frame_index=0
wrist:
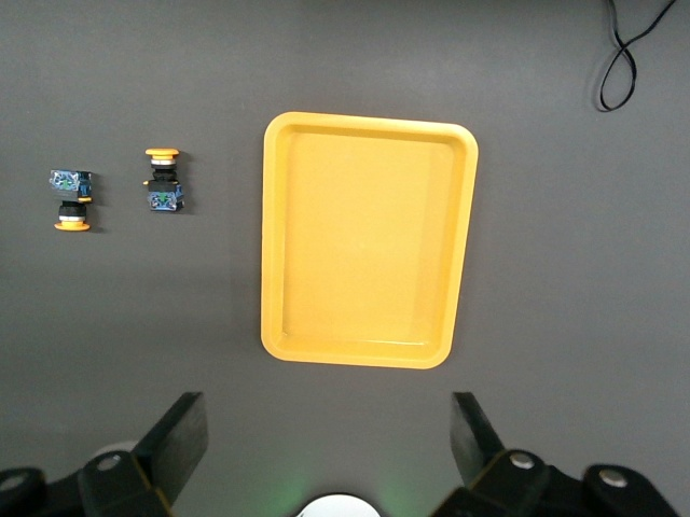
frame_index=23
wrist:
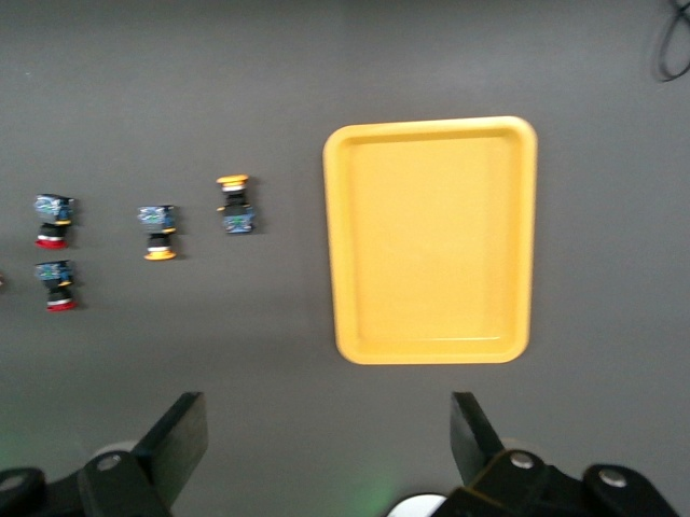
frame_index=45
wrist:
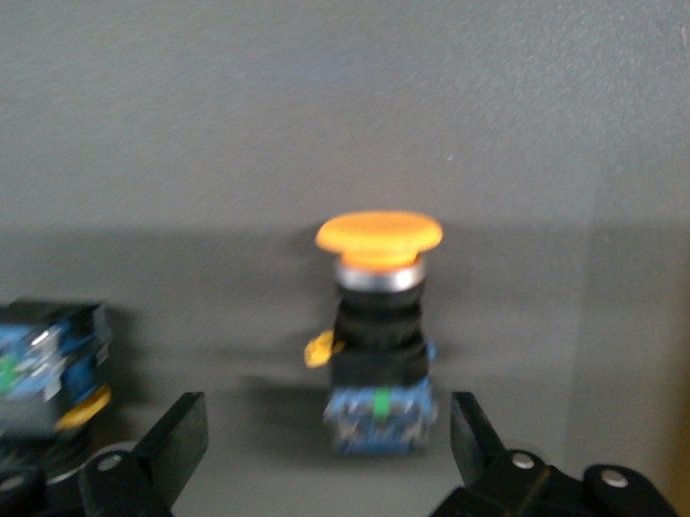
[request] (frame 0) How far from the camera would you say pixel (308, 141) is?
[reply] roughly 21.2in
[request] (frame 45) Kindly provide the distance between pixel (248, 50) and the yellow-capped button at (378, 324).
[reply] roughly 4.1in
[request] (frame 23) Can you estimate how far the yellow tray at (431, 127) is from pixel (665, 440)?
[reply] roughly 22.8in
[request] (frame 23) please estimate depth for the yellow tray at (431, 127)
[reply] roughly 20.5in
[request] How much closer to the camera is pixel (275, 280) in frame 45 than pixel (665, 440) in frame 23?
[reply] 18.0in
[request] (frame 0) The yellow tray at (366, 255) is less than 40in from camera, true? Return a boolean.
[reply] true
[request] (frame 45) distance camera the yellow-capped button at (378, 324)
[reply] roughly 5.5in
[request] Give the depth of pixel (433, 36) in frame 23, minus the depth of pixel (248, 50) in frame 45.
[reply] 15.0in
